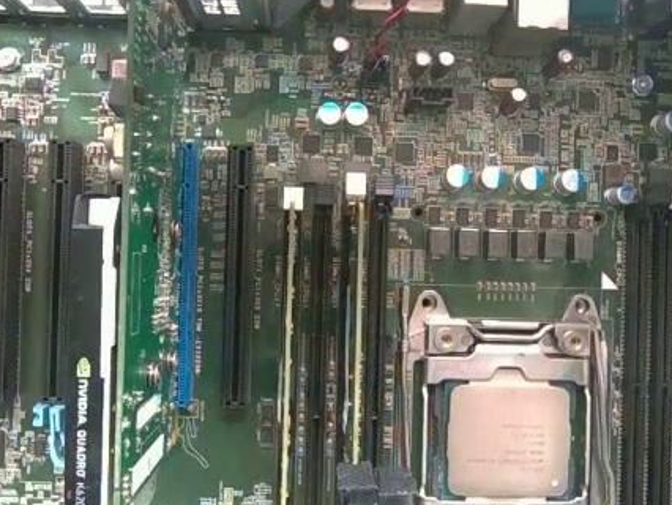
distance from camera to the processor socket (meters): 0.218
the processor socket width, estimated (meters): 0.044
